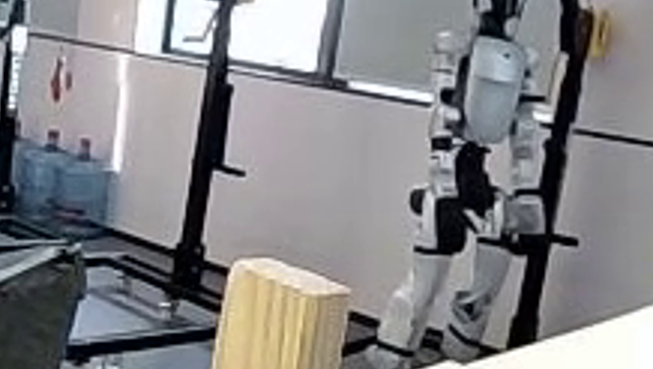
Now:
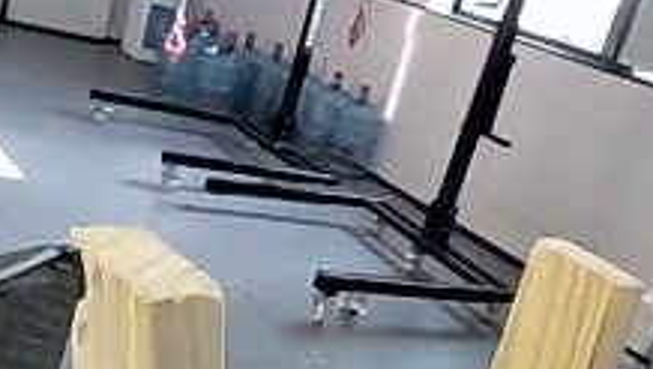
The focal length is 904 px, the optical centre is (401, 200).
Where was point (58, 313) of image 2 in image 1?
on the gripper
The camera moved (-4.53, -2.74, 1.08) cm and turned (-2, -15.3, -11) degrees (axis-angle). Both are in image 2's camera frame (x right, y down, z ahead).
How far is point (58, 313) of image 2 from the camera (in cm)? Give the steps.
Same point in image 1: it moves with the camera, so can't triangulate
Depth by eye ≈ 9.6 cm
